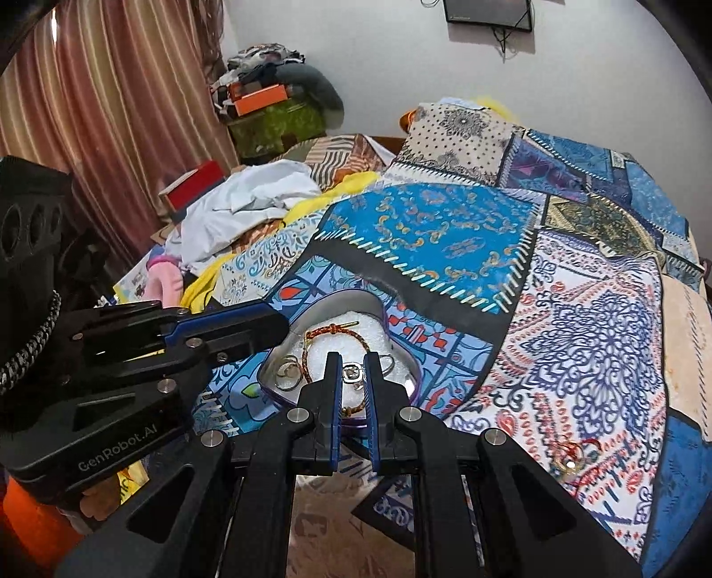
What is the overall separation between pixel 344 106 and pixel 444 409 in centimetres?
175.7

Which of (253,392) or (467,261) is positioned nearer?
(253,392)

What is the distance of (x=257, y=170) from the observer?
0.818 meters

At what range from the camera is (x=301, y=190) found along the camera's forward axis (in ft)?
2.416

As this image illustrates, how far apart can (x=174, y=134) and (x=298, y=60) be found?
86.5 centimetres

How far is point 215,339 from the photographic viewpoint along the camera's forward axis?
10.8 centimetres

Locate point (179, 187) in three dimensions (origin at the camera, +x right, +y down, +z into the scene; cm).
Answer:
(-67.9, -43.4, 90.4)

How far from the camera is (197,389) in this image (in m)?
0.082

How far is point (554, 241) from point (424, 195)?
16.3 centimetres

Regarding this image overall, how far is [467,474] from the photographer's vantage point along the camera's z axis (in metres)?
0.061

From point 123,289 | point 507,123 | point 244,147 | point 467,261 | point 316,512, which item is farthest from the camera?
point 244,147

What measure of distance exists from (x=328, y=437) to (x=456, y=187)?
0.363m

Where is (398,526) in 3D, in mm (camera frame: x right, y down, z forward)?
(22, 100, 86)

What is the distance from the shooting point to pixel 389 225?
0.278m

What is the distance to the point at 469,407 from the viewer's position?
5.27 inches

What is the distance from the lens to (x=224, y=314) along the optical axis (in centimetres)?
12.3

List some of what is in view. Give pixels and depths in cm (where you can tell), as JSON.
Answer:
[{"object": "open heart-shaped tin", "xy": [337, 306], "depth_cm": 20.2}, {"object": "reddish braided bracelet", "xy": [337, 329]}]
